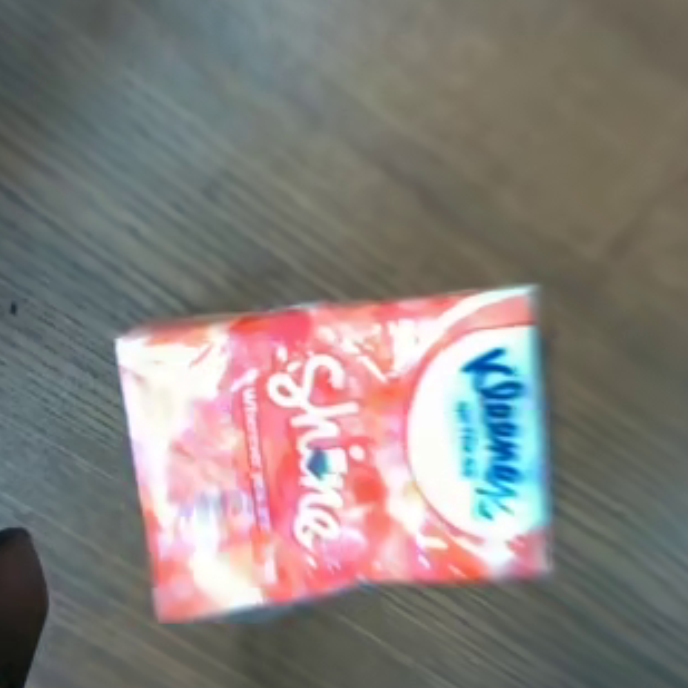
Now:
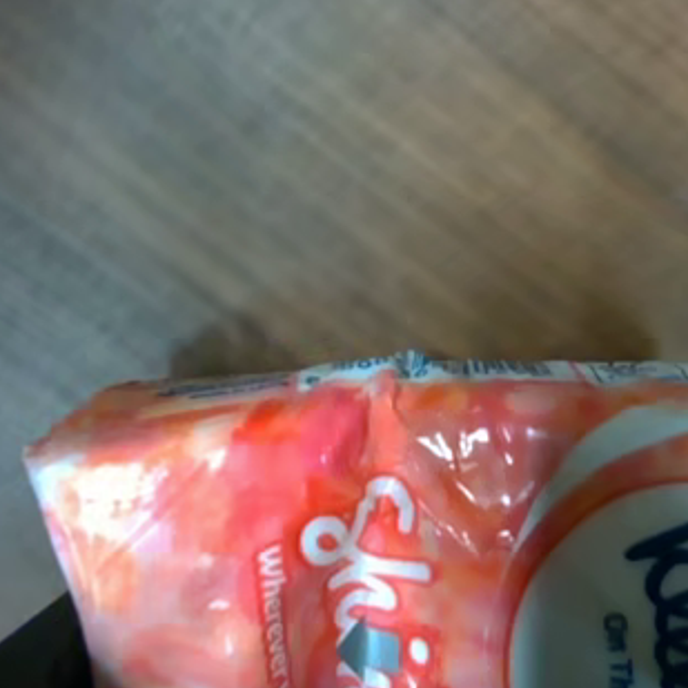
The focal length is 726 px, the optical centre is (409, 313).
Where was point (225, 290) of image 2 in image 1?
[192, 293]
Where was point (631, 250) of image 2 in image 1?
[441, 257]
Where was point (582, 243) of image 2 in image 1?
[411, 254]
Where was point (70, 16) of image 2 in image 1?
[92, 128]
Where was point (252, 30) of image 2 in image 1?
[207, 134]
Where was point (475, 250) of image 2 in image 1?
[347, 261]
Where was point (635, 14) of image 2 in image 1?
[432, 121]
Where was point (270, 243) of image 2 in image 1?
[220, 262]
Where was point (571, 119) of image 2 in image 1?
[399, 181]
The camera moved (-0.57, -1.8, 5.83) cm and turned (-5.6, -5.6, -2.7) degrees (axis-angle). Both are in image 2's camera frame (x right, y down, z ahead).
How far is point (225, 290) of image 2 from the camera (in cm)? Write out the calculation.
Same point in image 1: (192, 293)
Lens distortion: small
Without the rotation = (192, 293) rotated by (5.6, 5.6, 2.7) degrees = (269, 214)
Parallax in y = 214 - 290 = -76 px
Pixels from centre = 214 - 313 = -99 px
Depth = (focal length * move down - pixels from centre * move ahead) / parallax = (726 * (-1.8) - (-99) * 5.83) / (-76) = (-1306.8 - (-577.17)) / (-76) = -729.63 / (-76) = 9.6 cm
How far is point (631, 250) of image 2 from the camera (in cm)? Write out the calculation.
Same point in image 1: (441, 257)
Lens distortion: small
Without the rotation = (441, 257) rotated by (5.6, 5.6, 2.7) degrees = (518, 187)
Parallax in x = 518 - 631 = -113 px
Pixels from centre = 518 - 409 = 109 px
Depth = (focal length * move right - pixels from centre * move ahead) / parallax = (726 * (-0.57) - 109 * 5.83) / (-113) = (-413.82 - 635.47) / (-113) = -1049.29 / (-113) = 9.3 cm
